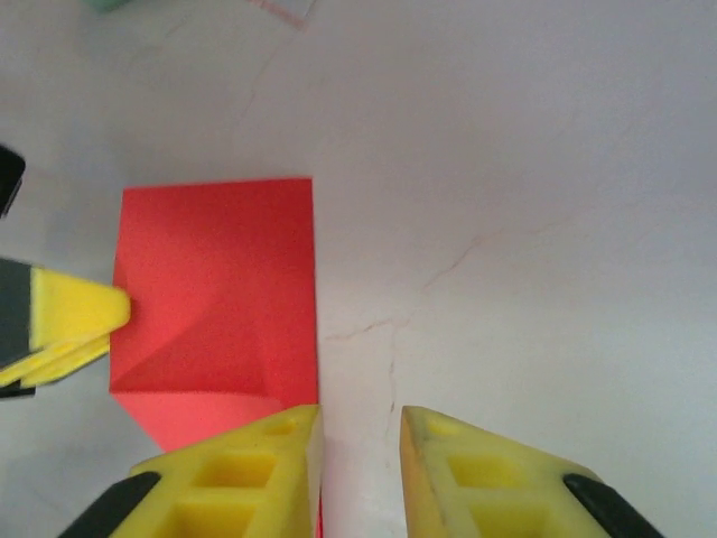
Operator: Along the line the hand is pointing, how far ahead of the fingertips does the paper at (213,353) lie in inches?
Robot: 3.9 inches
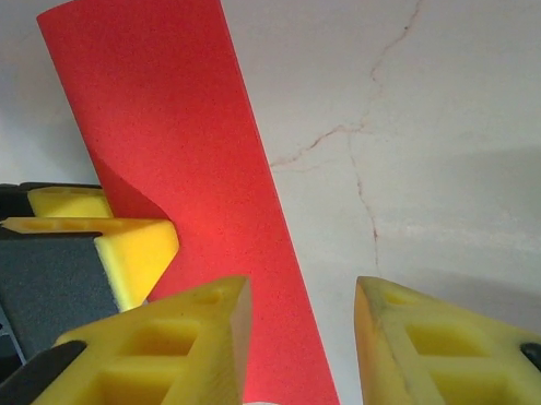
Operator: Along the line the hand is pointing, how far ahead of the fingertips does the red paper at (142,50) lie in inches?
Robot: 4.2 inches
